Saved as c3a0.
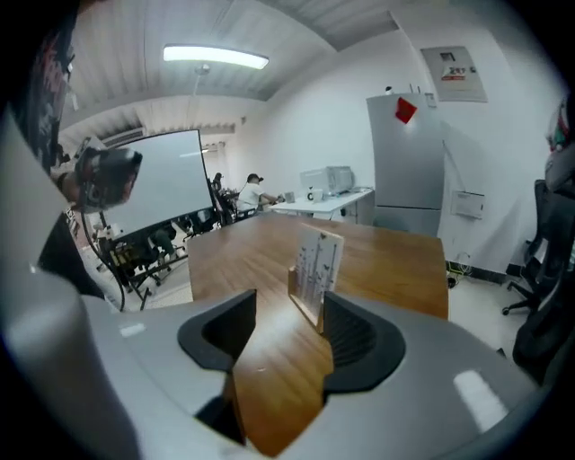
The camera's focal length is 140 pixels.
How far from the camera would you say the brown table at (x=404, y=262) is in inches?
I'd say 10.8 inches.
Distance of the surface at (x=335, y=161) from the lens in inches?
The camera is 65.2 inches from the surface at (x=335, y=161).
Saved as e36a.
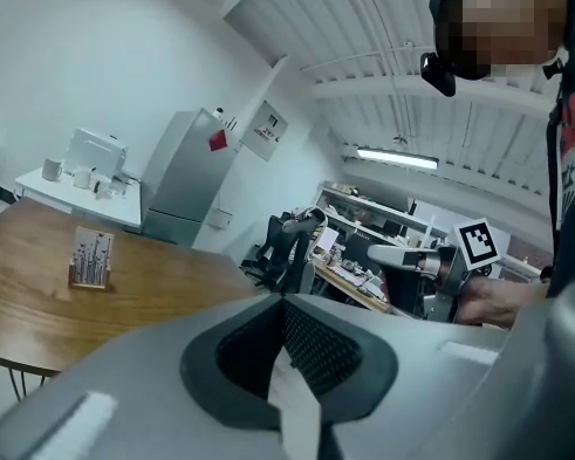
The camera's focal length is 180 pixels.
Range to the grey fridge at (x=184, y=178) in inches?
Approximately 46.6 inches.
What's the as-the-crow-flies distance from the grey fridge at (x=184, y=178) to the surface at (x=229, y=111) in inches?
About 41.2 inches apart.
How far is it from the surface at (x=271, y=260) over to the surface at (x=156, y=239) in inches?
It comes to 53.6 inches.
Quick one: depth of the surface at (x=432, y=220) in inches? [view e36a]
About 84.7 inches from the camera.
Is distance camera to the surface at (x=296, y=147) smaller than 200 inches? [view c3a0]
Yes
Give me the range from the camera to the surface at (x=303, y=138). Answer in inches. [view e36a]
92.5 inches or so.
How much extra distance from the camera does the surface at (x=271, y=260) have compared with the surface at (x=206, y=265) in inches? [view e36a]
Looks like 58.6 inches.
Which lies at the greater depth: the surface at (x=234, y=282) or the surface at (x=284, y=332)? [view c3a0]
The surface at (x=234, y=282), it's more distant.
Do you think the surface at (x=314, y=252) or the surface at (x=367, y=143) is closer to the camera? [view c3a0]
It looks like the surface at (x=314, y=252) is nearer.
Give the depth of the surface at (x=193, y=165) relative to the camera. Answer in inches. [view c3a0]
Its depth is about 45.2 inches.
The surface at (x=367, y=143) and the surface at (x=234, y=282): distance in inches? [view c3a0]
~70.3 inches
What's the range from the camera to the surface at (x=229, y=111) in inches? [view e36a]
It's roughly 64.7 inches from the lens.
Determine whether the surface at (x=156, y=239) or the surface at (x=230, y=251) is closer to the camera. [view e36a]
The surface at (x=156, y=239), I think.
